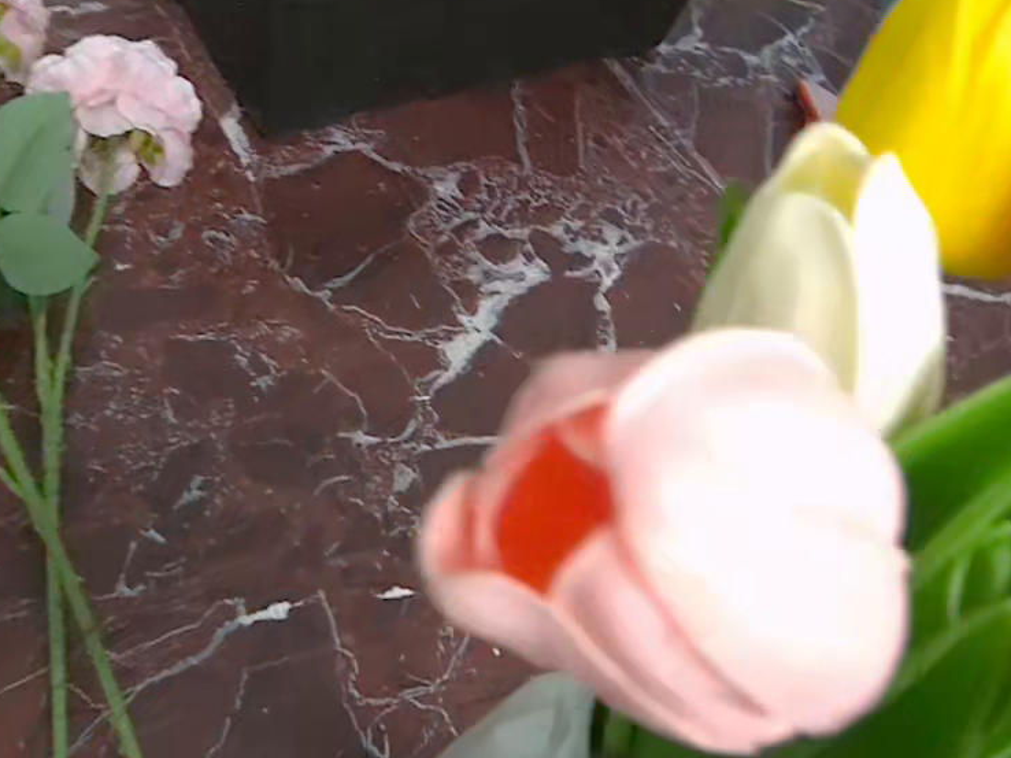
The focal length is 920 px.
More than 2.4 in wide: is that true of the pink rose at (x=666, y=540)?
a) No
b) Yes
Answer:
a
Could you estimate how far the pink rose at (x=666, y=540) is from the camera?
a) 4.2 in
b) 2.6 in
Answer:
b
